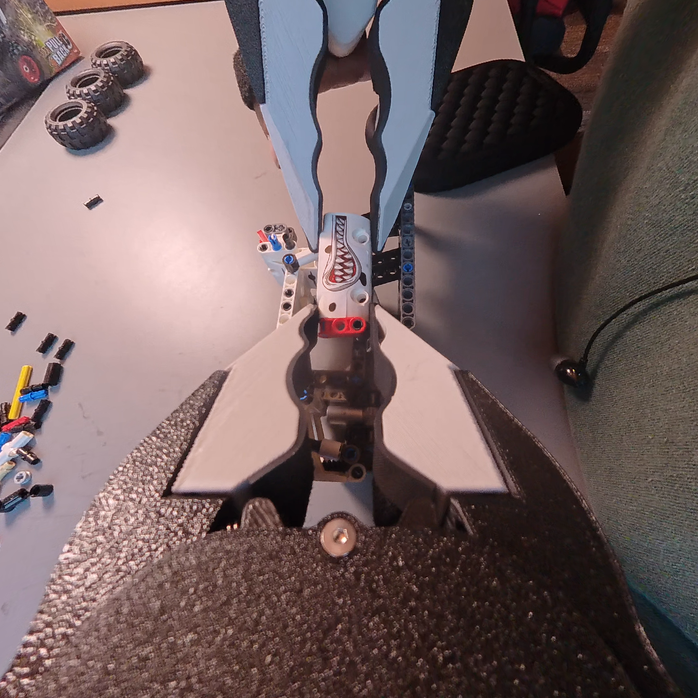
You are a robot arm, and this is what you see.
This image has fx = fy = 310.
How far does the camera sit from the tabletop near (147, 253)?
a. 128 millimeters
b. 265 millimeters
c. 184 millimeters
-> b. 265 millimeters
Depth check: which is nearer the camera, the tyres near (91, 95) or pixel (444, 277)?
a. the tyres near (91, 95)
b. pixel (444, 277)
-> b. pixel (444, 277)
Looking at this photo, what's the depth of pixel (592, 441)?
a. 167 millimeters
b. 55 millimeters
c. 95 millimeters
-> a. 167 millimeters
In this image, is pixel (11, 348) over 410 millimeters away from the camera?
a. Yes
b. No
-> b. No
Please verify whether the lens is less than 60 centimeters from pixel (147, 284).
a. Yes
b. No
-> a. Yes
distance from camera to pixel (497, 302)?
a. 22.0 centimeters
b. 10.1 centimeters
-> a. 22.0 centimeters
